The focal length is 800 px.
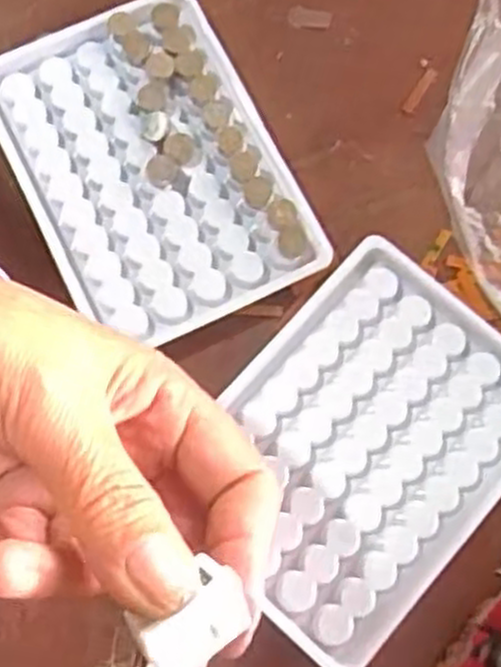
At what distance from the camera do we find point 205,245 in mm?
301

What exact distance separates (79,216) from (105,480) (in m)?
0.138

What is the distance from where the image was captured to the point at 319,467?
0.282 metres

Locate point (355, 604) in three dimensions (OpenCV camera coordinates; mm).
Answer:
(35, 91, 270)

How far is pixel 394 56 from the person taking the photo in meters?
0.340

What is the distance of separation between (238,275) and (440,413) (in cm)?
8.9

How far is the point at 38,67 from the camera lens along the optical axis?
0.310 meters

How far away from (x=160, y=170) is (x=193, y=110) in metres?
0.028

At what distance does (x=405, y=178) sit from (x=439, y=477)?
0.118 metres

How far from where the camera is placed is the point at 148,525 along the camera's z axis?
0.187 meters

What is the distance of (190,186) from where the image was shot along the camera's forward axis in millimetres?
304

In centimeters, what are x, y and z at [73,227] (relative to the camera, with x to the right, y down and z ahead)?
(-6.7, -4.0, 29.7)

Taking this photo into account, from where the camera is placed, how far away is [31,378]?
0.192 metres

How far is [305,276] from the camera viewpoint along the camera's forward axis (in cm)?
30.0

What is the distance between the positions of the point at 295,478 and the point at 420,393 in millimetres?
56

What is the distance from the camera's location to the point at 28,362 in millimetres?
194

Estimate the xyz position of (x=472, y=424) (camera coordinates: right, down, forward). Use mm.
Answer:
(79, 33, 293)

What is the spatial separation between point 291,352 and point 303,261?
3.5cm
